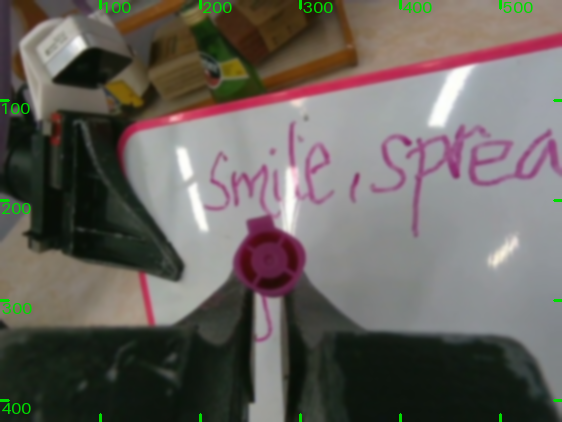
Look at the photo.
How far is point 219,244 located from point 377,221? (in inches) approx. 4.1 in
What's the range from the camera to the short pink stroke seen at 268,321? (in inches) approx. 9.1 in
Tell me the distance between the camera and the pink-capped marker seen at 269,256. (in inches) approx. 3.5 in
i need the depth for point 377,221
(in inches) approx. 7.6 in
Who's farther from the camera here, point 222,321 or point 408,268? point 408,268
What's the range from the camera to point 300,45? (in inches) approx. 21.7 in
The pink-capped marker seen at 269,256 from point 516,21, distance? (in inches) approx. 21.0 in
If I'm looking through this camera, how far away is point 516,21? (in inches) approx. 17.3 in
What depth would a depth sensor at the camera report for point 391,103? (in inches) approx. 7.1 in
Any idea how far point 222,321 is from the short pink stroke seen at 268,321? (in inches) approx. 6.3 in
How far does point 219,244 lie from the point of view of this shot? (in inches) approx. 9.1 in
